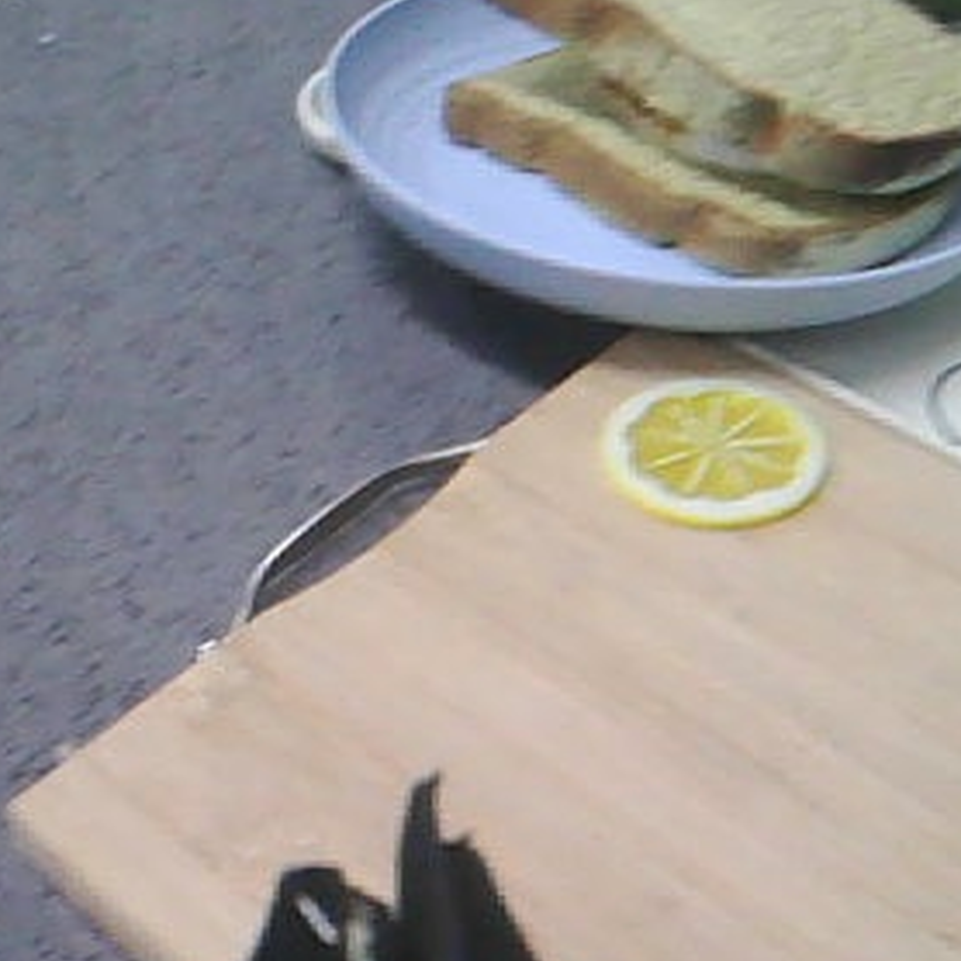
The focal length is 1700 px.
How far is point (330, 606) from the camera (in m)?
0.416
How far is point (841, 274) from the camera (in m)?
0.451
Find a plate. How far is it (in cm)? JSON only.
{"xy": [447, 43], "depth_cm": 58.7}
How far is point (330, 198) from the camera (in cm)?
57.7
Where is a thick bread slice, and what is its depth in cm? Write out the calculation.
Position in the image: (540, 115)
Opposite edges: (447, 92), (906, 246)
Size in the image = √((906 - 447)² + (246 - 92)²) = 484 px
True size ≈ 15.2 cm
Distance = focal length × true size / size in the image = 1700 × 15.2 / 484 = 53.4 cm
